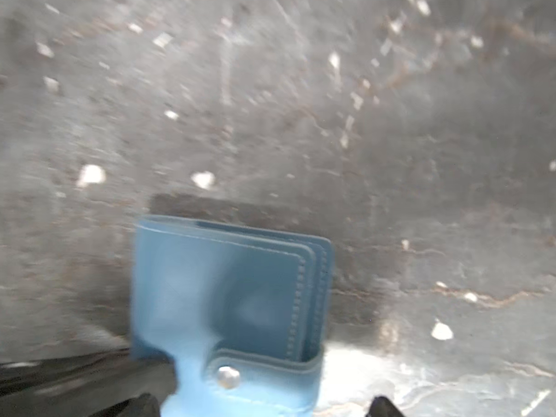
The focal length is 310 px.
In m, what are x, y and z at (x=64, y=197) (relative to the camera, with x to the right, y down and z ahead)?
(-0.097, -0.004, 0.136)

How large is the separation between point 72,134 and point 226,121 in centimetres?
6.9

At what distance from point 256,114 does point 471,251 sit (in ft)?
0.32

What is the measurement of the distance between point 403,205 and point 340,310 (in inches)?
1.86

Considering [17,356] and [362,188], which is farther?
[17,356]

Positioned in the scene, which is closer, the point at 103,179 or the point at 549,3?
the point at 549,3

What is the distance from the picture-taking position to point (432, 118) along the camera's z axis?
11.6cm

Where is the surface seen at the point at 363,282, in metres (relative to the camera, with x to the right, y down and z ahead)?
(0.034, 0.029, 0.126)

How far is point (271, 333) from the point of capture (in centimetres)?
11.5

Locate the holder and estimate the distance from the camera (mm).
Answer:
(224, 292), 116 mm

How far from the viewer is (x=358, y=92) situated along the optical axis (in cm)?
11.8

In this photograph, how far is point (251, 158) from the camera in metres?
0.12

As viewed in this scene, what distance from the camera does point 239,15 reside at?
0.12 metres

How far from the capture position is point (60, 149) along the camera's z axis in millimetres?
134

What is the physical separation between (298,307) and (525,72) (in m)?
0.11

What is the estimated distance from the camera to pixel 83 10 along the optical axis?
4.99 inches

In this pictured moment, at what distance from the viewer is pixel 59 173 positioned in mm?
135

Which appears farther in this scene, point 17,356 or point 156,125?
point 17,356
